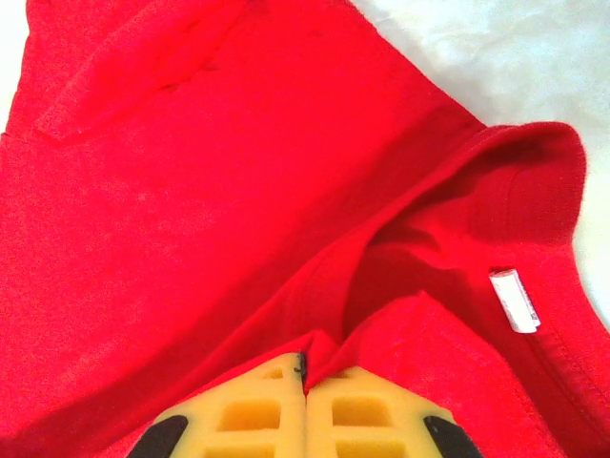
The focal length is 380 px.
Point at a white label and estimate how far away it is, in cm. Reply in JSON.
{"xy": [515, 301], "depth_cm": 14.8}
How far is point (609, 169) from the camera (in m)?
0.147
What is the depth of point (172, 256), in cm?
20.5
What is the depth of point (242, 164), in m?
0.191
